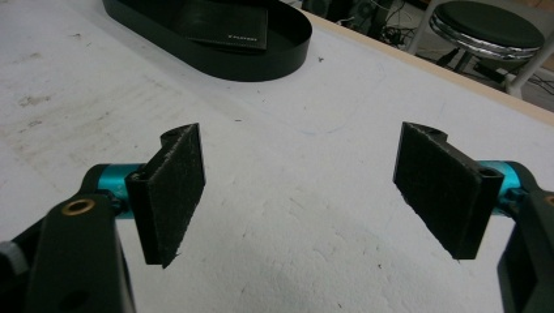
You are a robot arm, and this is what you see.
Do you think the point at column 383, row 67 or the point at column 442, row 296 is closer to the camera? Answer: The point at column 442, row 296.
Distance from the point at column 442, row 42 to the point at column 442, row 296? No need to be exact. Spell it out. Answer: Two hundred seven centimetres.
Quick one: depth of the point at column 442, row 42? No need to be exact. Spell it out. Answer: One hundred eighty-one centimetres.
